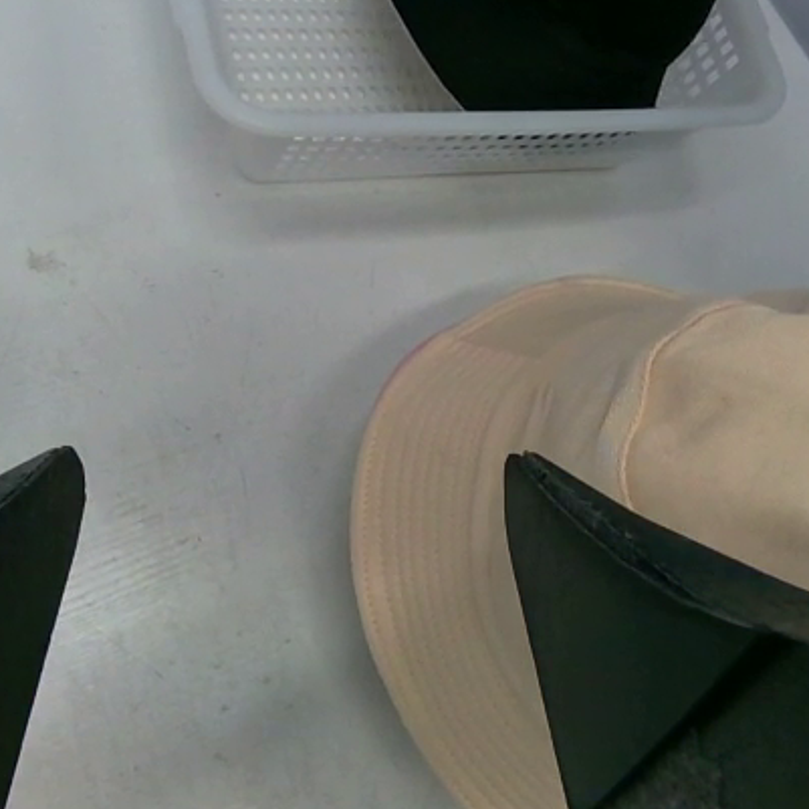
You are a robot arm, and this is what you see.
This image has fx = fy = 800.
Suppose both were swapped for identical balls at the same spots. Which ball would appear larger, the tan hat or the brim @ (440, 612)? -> the tan hat
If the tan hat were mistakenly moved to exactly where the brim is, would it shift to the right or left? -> left
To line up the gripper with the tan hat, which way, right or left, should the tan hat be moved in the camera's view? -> left
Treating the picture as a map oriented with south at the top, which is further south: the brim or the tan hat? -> the tan hat
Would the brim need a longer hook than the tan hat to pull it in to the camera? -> yes
